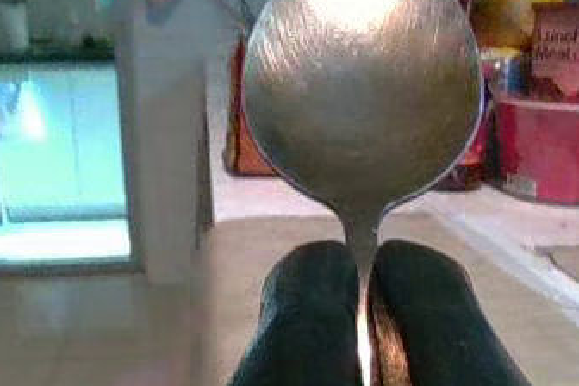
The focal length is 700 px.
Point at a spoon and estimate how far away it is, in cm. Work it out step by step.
Position in the image: (362, 68)
Edge pixels: (250, 42), (451, 166)
Apparent span = √((451 - 250)² + (166 - 42)²) = 236 px
Physical span ≈ 4.3 cm
Depth = focal length · physical span / apparent span = 700 · 4.3 / 236 = 12.8 cm
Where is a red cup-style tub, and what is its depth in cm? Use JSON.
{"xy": [566, 152], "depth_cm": 56.9}
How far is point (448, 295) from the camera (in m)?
0.084
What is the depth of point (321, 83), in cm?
12.4
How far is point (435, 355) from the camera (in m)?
0.072
